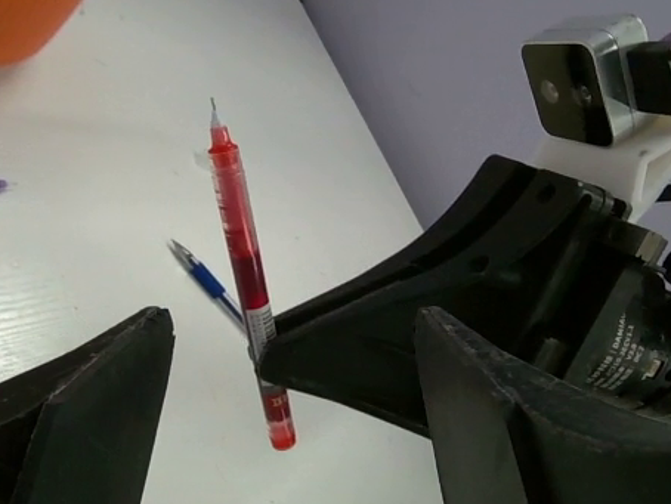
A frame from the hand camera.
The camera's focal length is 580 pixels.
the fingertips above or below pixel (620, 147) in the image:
below
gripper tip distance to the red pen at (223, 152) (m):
0.05
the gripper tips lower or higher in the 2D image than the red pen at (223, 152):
lower
